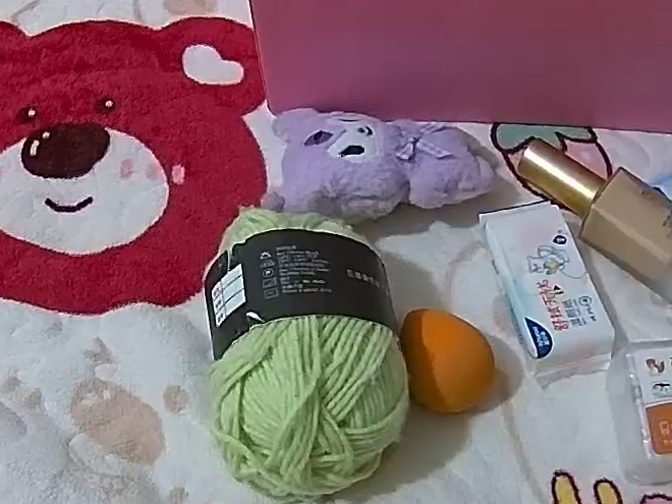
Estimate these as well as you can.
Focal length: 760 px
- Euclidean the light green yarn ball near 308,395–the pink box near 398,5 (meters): 0.188
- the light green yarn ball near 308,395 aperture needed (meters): 0.074
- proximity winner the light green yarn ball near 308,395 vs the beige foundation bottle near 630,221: light green yarn ball
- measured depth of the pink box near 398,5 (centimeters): 32.5
